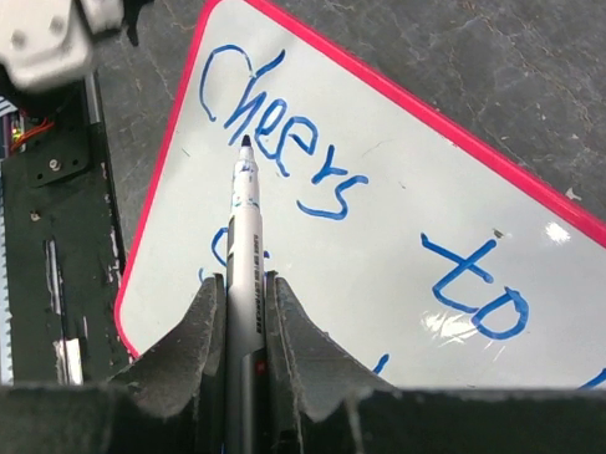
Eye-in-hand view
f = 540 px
**Question:** From where this photo was taken, how far away is the whiteboard at pixel (354, 302) (centimeters)?
**Answer:** 26.4 centimeters

**Question:** Please compare the point at (513, 202) and the point at (360, 20) and say which is nearer to the camera.
**Answer:** the point at (513, 202)

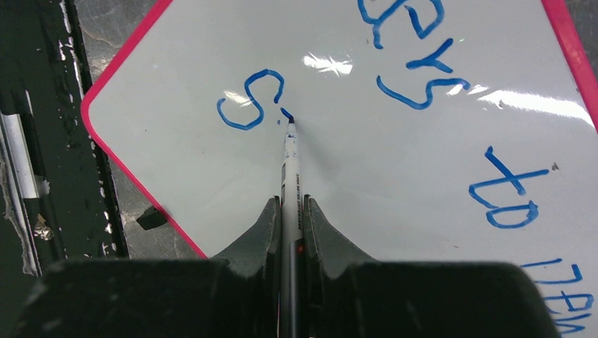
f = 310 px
**Question:** From where this photo was taken, how far away is the point at (412, 240) (centimeters)?
**Answer:** 19.7 centimeters

**Question:** Please compare the point at (137, 126) and the point at (546, 94) and say which is nearer to the camera.
**Answer:** the point at (546, 94)

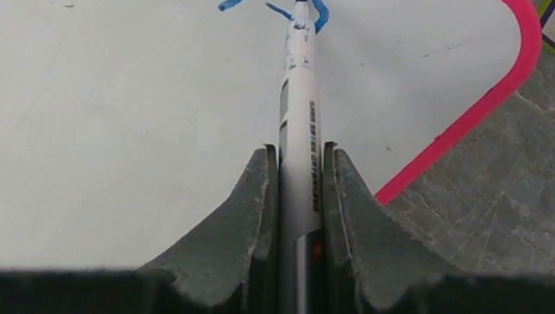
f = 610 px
**Question:** From where this photo was taken, how far away is the point at (117, 213) (centimeters)?
**Answer:** 26.0 centimeters

**Question:** Please compare the point at (56, 187) and the marker at pixel (299, 91) and say which is nearer to the camera.
**Answer:** the marker at pixel (299, 91)

